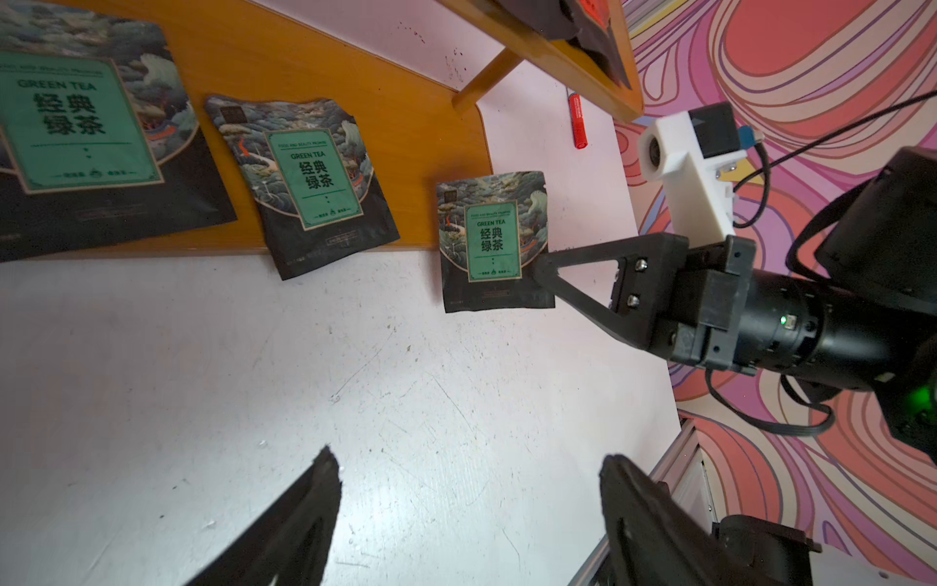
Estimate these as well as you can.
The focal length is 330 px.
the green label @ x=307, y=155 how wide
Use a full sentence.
The breadth of the green label @ x=307, y=155 is about 3.5 cm.
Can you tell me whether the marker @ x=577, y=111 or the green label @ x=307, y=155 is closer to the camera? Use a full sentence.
The marker @ x=577, y=111 and the green label @ x=307, y=155 differ in depth, and the closer of them is the green label.
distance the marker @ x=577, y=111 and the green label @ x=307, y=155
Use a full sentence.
Going straight from the marker @ x=577, y=111 to the green label @ x=307, y=155 covers 41.7 cm.
